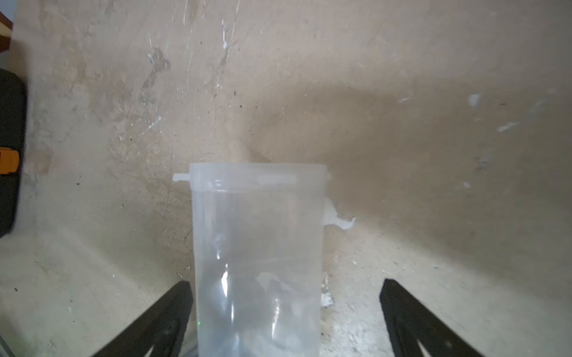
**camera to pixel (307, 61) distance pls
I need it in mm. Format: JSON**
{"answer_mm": 156}

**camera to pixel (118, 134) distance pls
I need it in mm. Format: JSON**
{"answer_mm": 232}

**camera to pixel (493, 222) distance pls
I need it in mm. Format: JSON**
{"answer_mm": 117}

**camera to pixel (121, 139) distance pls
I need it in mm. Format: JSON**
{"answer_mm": 230}

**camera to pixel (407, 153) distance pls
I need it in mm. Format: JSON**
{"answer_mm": 132}

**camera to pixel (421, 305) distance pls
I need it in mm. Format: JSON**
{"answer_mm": 77}

